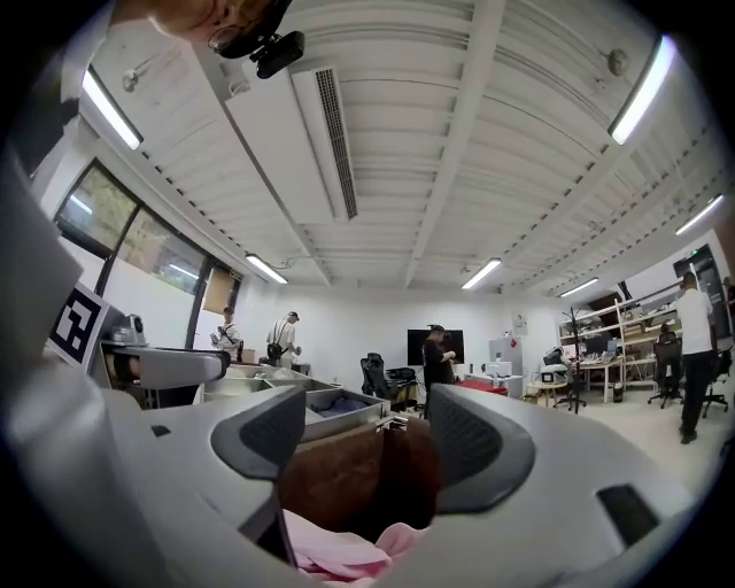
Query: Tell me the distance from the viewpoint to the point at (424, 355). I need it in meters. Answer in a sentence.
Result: The point at (424, 355) appears at a camera distance of 2.48 m.
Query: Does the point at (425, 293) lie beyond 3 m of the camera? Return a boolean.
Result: true
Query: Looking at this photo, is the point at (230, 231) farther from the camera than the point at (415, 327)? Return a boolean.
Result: false
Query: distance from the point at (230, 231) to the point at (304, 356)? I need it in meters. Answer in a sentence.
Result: The straight-line distance between the point at (230, 231) and the point at (304, 356) is 2.98 m.
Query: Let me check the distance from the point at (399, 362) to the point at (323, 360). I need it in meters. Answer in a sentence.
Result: The 3D distance between the point at (399, 362) and the point at (323, 360) comes to 1.69 m.
